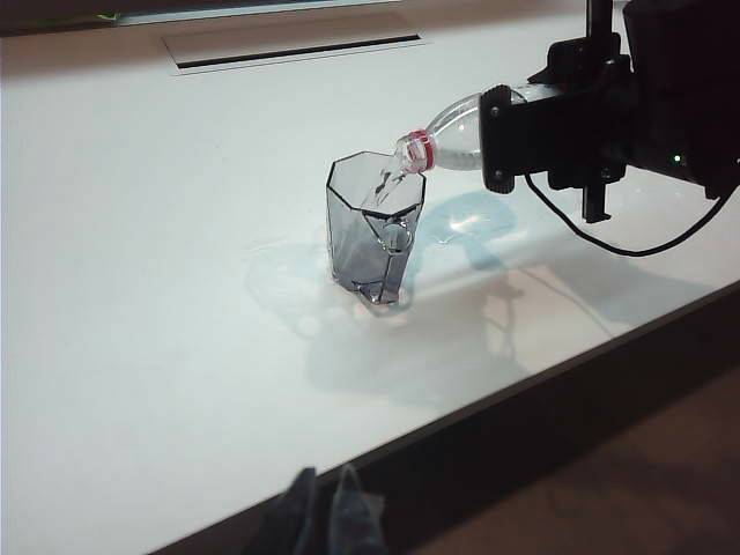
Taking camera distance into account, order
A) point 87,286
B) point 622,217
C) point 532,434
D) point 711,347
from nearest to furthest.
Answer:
1. point 87,286
2. point 622,217
3. point 532,434
4. point 711,347

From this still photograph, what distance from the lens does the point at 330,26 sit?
32.54 inches

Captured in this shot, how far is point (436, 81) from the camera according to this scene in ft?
2.462

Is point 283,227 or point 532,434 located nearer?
point 283,227

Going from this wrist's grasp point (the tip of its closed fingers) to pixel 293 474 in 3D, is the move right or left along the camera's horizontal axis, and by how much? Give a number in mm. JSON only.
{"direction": "left", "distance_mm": 50}

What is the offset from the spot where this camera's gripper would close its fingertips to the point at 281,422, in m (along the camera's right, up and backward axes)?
(-0.062, -0.067, -0.288)

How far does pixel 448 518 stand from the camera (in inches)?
39.29

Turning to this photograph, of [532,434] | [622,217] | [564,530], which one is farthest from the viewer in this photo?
[532,434]

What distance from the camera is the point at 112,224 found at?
19.35 inches

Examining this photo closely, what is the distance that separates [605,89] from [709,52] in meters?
0.074

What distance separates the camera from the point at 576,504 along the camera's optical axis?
3.433ft

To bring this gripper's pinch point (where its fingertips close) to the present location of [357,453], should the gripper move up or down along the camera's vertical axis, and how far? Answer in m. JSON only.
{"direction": "down", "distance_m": 0.087}

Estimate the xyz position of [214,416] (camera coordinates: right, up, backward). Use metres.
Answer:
(-0.119, -0.100, -0.380)

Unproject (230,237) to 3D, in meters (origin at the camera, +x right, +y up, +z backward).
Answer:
(-0.142, 0.039, -0.500)

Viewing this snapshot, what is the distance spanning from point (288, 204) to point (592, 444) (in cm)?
92.6

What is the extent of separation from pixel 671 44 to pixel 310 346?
0.317m

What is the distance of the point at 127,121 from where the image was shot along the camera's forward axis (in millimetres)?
599

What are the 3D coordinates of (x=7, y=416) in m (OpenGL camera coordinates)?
(-0.256, -0.095, -0.361)

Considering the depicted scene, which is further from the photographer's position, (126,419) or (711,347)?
(711,347)

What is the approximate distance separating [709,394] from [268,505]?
127.1 cm

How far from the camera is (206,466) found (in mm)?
356

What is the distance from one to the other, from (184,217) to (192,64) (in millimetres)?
302

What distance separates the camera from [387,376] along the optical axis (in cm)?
41.9

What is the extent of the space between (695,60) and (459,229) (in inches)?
11.03

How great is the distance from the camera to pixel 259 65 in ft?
2.362

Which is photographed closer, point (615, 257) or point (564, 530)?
point (615, 257)

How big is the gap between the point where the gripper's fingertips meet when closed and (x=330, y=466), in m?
0.288
